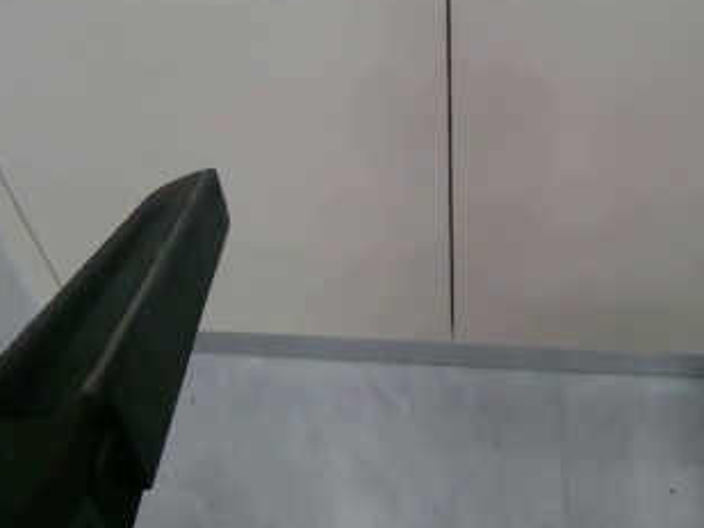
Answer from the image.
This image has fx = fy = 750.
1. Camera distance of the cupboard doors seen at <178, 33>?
21.5 in.
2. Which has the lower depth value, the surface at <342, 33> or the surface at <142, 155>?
The surface at <342, 33>.
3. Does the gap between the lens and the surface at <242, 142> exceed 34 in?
No.
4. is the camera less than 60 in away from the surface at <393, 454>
Yes.
